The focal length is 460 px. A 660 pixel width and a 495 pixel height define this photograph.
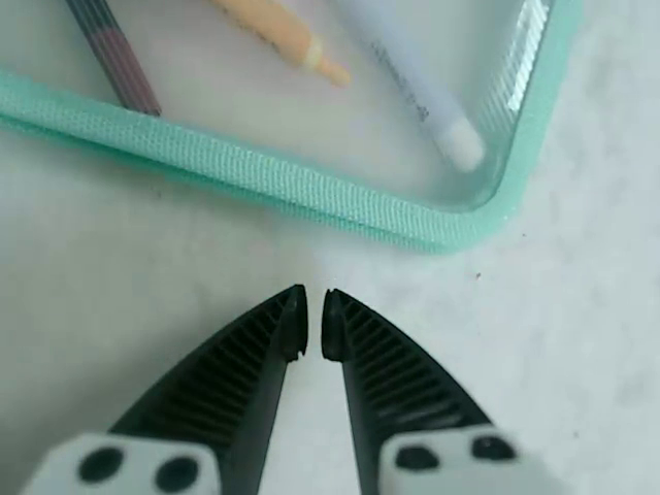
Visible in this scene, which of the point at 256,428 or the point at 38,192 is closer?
the point at 256,428

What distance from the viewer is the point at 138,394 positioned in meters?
0.153

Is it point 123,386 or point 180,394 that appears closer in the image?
point 180,394

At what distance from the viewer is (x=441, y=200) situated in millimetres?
171

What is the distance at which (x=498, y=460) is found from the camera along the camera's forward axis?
3.04 inches

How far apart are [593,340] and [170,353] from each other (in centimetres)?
16.4

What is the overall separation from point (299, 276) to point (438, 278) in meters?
0.054

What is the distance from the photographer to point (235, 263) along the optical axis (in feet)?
0.529

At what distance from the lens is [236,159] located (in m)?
0.151

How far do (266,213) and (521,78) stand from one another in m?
0.111

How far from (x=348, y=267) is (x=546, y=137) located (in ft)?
0.317

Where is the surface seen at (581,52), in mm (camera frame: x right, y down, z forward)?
(99, -81, 192)

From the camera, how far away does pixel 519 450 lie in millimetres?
79

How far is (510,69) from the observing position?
0.592ft

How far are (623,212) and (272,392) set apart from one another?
16.6 cm

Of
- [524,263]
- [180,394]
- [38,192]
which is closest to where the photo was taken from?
[180,394]

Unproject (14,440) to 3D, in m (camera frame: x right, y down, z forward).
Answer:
(-0.103, 0.061, 0.146)

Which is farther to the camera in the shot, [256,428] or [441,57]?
[441,57]

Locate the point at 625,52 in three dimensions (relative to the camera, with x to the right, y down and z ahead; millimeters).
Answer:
(120, -83, 197)

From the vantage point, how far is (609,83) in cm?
19.6

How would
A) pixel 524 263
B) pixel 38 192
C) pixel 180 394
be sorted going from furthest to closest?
pixel 524 263 → pixel 38 192 → pixel 180 394

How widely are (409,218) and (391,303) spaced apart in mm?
34

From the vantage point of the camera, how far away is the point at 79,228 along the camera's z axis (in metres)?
0.153
